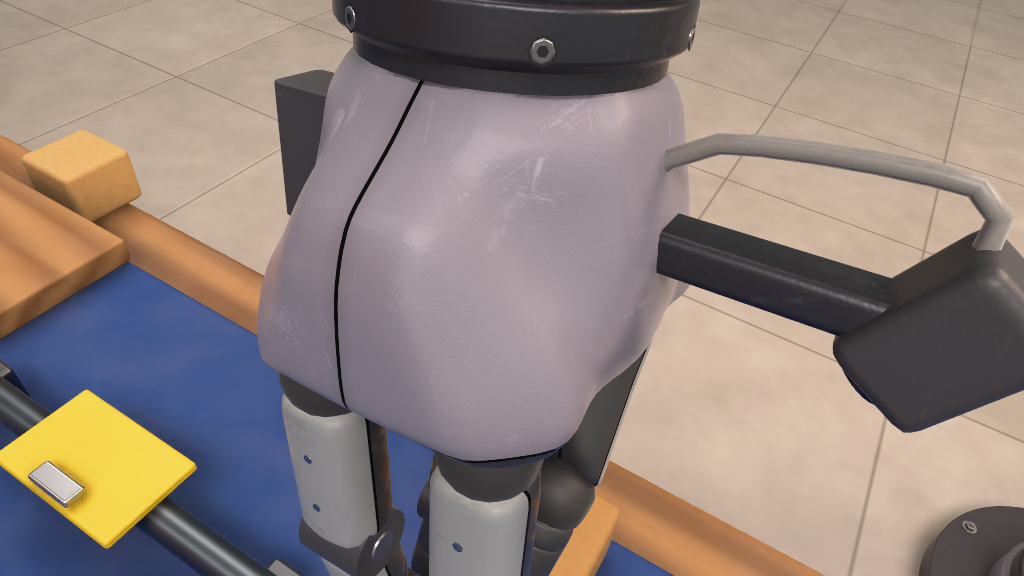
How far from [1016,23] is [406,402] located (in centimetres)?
440.7

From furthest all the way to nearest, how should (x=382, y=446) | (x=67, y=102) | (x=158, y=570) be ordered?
(x=67, y=102), (x=158, y=570), (x=382, y=446)

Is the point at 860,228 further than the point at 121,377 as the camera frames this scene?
Yes

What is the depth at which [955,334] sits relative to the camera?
0.092 m

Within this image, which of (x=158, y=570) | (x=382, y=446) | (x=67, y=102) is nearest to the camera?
(x=382, y=446)

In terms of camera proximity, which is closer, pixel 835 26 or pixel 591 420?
pixel 591 420

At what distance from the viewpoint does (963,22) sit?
3396mm

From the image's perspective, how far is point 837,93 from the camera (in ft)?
8.881

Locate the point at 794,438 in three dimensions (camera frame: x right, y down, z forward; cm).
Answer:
(60.5, 32.2, 147.4)

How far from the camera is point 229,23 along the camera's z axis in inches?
107.47

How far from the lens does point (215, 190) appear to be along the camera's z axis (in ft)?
6.367

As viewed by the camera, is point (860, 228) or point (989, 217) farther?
point (860, 228)

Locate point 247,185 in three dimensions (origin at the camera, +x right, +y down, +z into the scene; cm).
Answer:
(-75.6, -29.3, 197.0)

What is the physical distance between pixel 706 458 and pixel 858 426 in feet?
1.228

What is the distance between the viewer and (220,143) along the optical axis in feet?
6.933

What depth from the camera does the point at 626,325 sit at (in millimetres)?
114

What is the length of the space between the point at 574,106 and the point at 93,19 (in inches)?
125.85

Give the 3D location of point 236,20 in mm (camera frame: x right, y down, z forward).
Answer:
(-1102, -1070, 2755)

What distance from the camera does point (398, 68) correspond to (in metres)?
0.101

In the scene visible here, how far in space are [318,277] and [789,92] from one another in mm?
2908

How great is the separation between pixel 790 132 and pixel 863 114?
0.378 metres

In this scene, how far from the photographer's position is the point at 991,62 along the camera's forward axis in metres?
3.057

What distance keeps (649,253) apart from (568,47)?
36 millimetres
